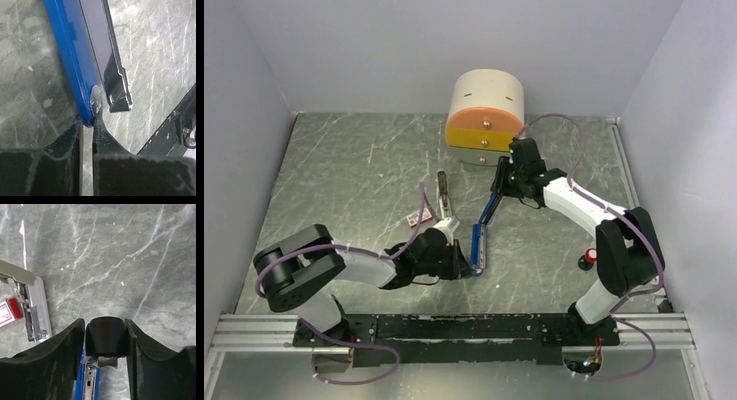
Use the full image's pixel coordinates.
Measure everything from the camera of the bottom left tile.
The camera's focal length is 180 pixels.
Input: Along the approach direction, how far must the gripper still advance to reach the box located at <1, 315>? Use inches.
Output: Around 3.6 inches
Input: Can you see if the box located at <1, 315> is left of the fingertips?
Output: Yes
